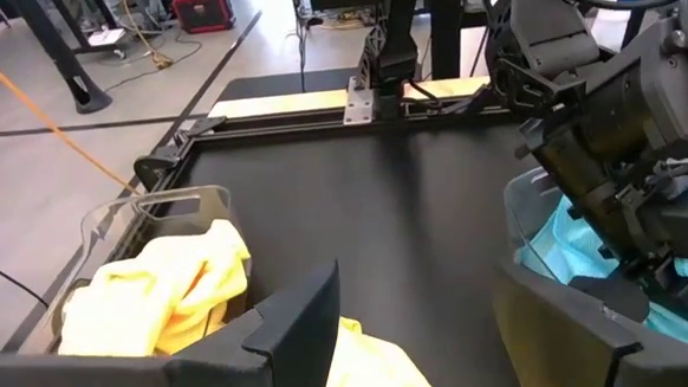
<question>Answer right or left: where is the blue towel near column 565, row 243 relative to the yellow towel near column 148, row 305 in the photo?</question>
<answer>Right</answer>
<question>If the yellow towel near column 148, row 305 is your reference, is the blue towel near column 565, row 243 up or down in this image?</question>
<answer>Up</answer>
<question>Advancing 0.4 meters: do the gripper fingertips pass the yellow towel near column 148, row 305? Answer yes or no.</question>
<answer>Yes</answer>
<question>Is 0.1 meters of forward travel enough to carry the fingertips beyond the point where they line up with the blue towel near column 565, row 243? Answer yes or no.</question>
<answer>No</answer>
